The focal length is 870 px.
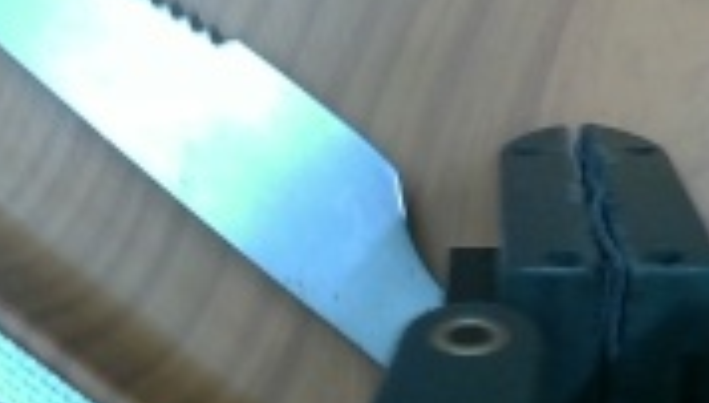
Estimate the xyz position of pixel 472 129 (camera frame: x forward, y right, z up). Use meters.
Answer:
(0.113, 0.016, 0.009)

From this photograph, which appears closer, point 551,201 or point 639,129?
point 551,201

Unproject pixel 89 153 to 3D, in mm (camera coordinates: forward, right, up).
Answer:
(118, -33, 6)

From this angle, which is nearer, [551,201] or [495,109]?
[551,201]

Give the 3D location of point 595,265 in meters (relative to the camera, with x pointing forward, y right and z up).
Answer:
(0.076, 0.022, -0.006)

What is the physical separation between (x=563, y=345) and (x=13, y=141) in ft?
0.25

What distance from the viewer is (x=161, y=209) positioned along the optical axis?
116mm

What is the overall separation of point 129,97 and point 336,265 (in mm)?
34

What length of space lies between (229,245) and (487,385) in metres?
0.06

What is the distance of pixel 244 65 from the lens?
0.381ft

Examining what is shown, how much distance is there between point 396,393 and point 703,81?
0.07 metres

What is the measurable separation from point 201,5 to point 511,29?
41 mm

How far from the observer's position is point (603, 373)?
7.8cm

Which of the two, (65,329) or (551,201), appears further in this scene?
(65,329)

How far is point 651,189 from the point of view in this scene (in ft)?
0.28

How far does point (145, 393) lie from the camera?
4.18 inches

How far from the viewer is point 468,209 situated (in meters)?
0.11

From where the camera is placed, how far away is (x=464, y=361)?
0.07 metres

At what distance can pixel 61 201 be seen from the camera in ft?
0.39

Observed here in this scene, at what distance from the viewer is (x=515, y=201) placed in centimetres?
8.8
